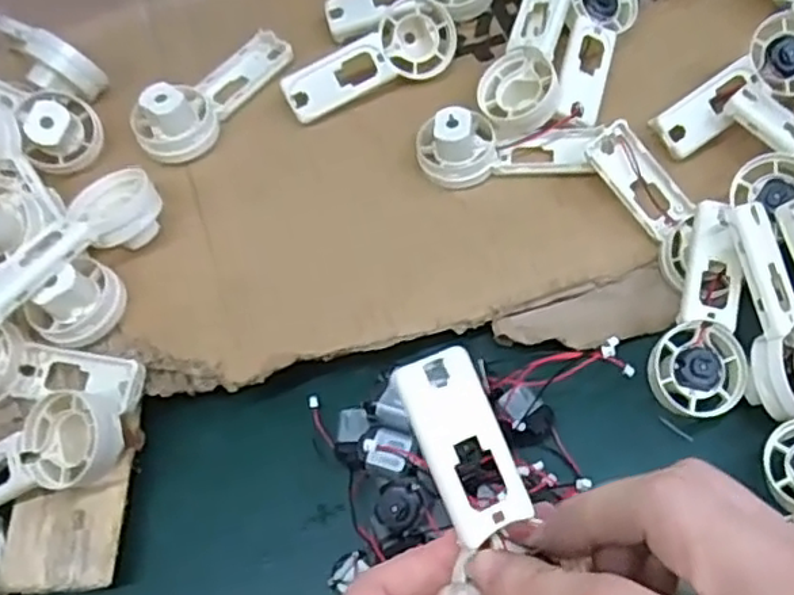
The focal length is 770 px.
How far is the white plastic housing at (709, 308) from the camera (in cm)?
33.2
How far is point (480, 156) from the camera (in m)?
0.360
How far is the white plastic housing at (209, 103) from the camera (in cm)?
39.3
